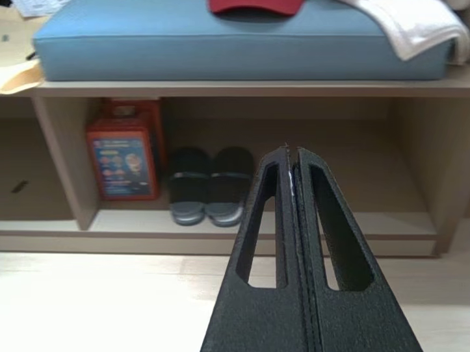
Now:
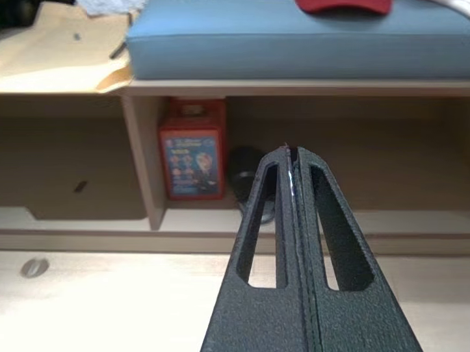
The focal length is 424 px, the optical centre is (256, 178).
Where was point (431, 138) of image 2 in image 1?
[375, 139]
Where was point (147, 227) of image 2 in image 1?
[77, 228]
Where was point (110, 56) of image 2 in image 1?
[28, 57]
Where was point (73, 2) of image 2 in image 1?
[9, 4]
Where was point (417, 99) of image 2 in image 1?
[362, 100]
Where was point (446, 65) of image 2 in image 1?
[352, 66]
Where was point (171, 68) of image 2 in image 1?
[81, 69]
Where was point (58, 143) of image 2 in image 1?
[3, 144]
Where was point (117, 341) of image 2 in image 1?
[36, 341]
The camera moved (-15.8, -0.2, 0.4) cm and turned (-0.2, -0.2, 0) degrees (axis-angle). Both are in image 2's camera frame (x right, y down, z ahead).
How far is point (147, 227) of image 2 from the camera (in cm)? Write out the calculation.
Match in image 1: (77, 228)
Lens distortion: small
With the camera's turn undone = (77, 228) rotated by (0.2, 0.2, 0) degrees = (79, 226)
Parallax in x = 79 - 147 = -68 px
Pixels from centre = 79 - 256 = -177 px
Depth = (focal length * move right - pixels from centre * move ahead) / parallax = (424 * (-15.8) - (-177) * 0.4) / (-68) = (-6699.2 - (-70.8)) / (-68) = -6628.4 / (-68) = 97.5 cm
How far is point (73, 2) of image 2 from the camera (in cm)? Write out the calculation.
Match in image 1: (9, 4)
Lens distortion: small
With the camera's turn undone = (9, 4) rotated by (0.2, 0.2, 0) degrees = (11, 3)
Parallax in x = 11 - 73 = -62 px
Pixels from centre = 11 - 256 = -245 px
Depth = (focal length * move right - pixels from centre * move ahead) / parallax = (424 * (-15.8) - (-245) * 0.4) / (-62) = (-6699.2 - (-98)) / (-62) = -6601.2 / (-62) = 106.5 cm
